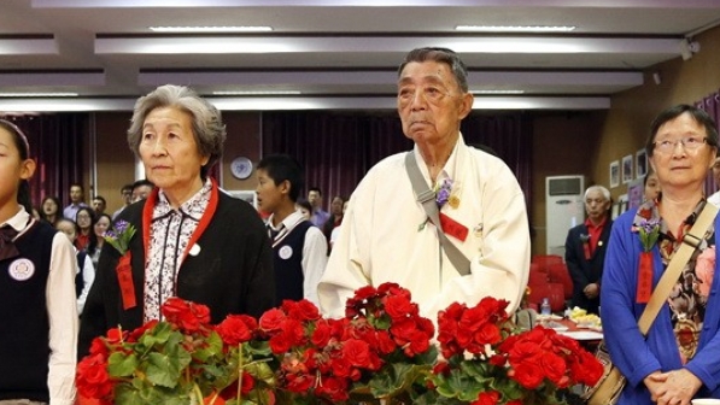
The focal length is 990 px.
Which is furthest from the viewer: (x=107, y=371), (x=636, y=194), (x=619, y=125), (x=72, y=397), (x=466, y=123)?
(x=466, y=123)

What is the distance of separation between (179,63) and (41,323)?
955 centimetres

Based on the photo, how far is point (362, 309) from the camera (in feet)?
5.26

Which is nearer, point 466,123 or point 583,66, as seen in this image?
point 583,66

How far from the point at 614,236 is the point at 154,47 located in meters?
8.33

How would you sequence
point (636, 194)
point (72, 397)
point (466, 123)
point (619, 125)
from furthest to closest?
point (466, 123)
point (619, 125)
point (636, 194)
point (72, 397)

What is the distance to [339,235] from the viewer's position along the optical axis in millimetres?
2686

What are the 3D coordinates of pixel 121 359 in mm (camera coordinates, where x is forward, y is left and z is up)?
(1545, 362, -239)

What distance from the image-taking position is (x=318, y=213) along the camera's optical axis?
39.7 feet

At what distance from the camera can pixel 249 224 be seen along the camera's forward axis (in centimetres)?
278

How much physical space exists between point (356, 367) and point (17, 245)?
149 centimetres

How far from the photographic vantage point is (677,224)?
277cm

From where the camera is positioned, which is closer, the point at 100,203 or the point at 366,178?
the point at 366,178

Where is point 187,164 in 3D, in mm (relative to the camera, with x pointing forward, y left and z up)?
(2736, 468, 105)

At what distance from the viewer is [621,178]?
13230 millimetres

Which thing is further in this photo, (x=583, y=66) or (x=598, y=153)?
(x=598, y=153)

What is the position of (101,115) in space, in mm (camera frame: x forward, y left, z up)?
(15679, 4008, 1371)

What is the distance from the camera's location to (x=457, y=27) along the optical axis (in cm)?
985

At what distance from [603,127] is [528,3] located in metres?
6.71

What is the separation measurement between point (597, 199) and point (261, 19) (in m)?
3.78

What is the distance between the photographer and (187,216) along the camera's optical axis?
276 centimetres

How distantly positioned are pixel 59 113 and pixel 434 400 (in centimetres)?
1501

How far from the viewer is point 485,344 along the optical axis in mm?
1456
